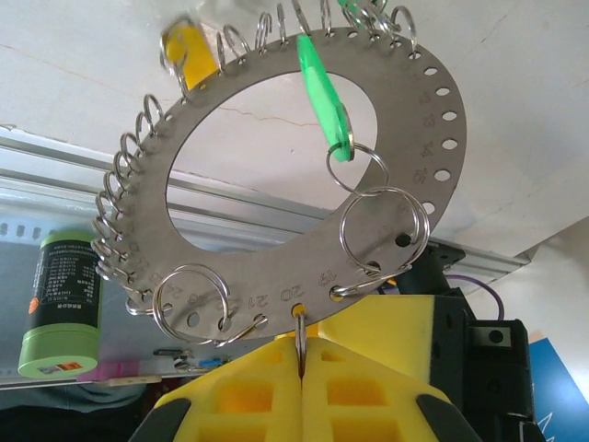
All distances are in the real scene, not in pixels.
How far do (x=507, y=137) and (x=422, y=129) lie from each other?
0.272 metres

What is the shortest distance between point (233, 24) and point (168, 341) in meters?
0.512

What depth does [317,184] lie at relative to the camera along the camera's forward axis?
333 millimetres

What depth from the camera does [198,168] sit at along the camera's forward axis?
0.930 feet

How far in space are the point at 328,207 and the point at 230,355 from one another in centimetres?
46.3

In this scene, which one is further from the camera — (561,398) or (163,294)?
(561,398)

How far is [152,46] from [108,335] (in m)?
0.443

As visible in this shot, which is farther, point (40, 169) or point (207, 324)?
point (40, 169)

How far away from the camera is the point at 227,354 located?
695mm

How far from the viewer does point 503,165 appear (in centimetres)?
37.4

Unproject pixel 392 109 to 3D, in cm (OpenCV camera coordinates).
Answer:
(3.4, -3.9, 12.8)

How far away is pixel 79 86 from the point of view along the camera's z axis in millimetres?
207

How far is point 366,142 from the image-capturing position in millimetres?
300

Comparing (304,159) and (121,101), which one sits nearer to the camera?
(121,101)

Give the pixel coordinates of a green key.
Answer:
(324, 92)

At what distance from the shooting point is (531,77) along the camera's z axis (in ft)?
0.923

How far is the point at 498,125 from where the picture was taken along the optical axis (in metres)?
0.321

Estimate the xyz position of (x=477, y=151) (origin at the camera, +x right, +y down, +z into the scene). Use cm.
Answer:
(17.4, -6.6, 34.4)

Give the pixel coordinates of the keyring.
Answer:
(276, 267)
